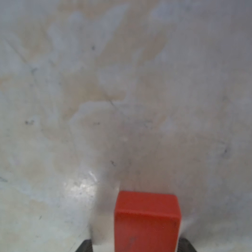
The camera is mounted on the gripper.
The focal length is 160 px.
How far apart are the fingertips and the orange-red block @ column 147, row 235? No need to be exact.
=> The orange-red block @ column 147, row 235 sits 3 cm from the gripper's fingertips.
